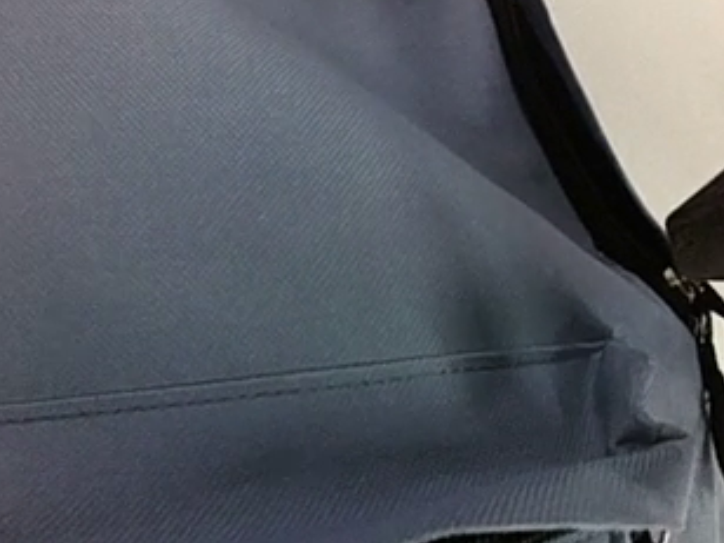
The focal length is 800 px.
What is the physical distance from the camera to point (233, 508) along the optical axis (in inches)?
5.13

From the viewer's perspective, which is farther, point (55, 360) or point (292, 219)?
point (292, 219)

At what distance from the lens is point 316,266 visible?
160mm

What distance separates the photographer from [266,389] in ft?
0.485

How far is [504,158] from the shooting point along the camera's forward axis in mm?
223

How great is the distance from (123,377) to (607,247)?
5.56 inches

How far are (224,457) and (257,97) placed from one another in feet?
0.247

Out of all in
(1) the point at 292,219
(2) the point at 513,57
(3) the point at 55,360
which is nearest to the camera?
(3) the point at 55,360

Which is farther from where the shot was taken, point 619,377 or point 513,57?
point 513,57

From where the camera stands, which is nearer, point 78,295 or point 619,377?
point 78,295

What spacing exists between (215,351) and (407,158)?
0.059 meters

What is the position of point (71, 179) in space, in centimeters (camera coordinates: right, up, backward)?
(-5.7, 1.8, -15.1)

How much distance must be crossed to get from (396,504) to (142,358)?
5.3 cm

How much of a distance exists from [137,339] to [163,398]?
0.040 feet

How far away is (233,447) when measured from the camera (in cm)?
14.0

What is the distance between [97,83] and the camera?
6.22 inches

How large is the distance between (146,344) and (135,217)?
0.025m

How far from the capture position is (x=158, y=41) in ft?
0.541

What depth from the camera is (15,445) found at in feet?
0.423

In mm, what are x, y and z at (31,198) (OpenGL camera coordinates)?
(-64, 14, -147)

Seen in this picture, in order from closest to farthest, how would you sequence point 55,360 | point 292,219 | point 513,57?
point 55,360
point 292,219
point 513,57

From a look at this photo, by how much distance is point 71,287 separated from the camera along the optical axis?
0.144 m

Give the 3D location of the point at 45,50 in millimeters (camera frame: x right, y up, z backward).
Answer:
(-67, 46, -157)
